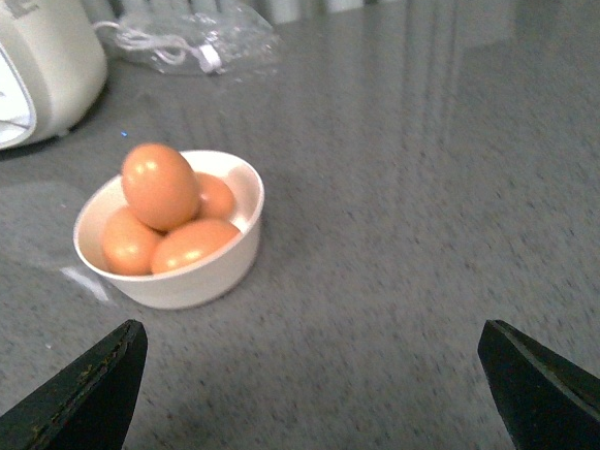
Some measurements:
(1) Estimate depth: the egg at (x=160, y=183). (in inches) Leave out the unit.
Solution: 9
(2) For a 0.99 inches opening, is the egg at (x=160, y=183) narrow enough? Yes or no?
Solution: No.
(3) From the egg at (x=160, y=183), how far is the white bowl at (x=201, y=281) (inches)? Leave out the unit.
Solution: 2
